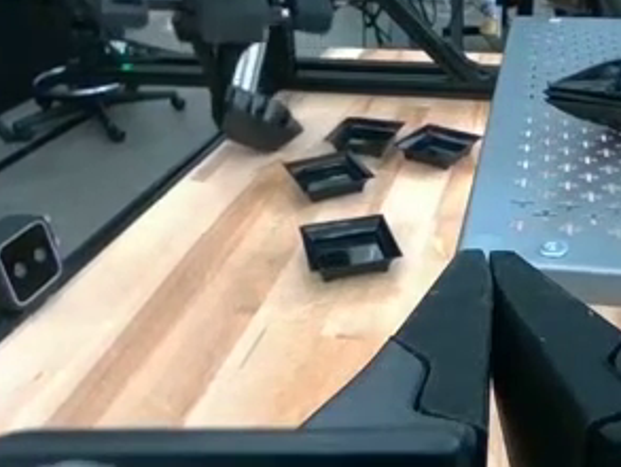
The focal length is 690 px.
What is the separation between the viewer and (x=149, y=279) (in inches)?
19.57

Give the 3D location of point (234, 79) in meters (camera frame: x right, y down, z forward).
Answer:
(-0.066, -0.138, 0.629)

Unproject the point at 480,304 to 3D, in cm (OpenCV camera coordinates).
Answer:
(2.1, 0.9, 8.4)

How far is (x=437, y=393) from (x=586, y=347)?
1.9 cm

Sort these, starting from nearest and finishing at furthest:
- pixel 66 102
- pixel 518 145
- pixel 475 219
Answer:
1. pixel 475 219
2. pixel 518 145
3. pixel 66 102

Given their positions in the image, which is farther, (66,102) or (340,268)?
(66,102)

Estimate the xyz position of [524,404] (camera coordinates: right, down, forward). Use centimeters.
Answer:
(2.6, 2.1, 8.3)

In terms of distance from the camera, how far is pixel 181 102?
10.123 ft

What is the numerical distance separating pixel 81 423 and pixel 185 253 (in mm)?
162

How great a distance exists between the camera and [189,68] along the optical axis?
0.854m

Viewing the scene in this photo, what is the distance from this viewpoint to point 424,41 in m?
0.741

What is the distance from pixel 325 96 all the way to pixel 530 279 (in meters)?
0.706

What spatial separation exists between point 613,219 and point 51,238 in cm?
38.4

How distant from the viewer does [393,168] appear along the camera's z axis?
1.996 feet

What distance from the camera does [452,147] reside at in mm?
618

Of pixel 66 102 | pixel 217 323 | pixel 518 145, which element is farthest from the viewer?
pixel 66 102

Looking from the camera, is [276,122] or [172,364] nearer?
[172,364]

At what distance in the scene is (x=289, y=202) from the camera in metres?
0.573

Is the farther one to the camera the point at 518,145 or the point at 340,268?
the point at 340,268

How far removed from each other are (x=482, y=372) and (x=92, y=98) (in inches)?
118.90

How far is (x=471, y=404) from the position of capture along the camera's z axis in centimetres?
6.2

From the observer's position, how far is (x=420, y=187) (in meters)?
0.570

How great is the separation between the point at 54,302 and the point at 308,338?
6.83 inches
